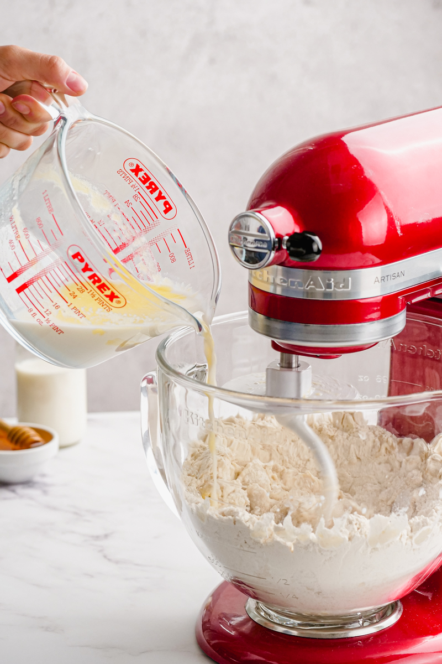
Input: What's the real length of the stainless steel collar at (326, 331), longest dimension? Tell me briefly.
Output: Estimated 10.6 cm.
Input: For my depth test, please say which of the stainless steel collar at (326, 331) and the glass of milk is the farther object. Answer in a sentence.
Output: The glass of milk is the farther one.
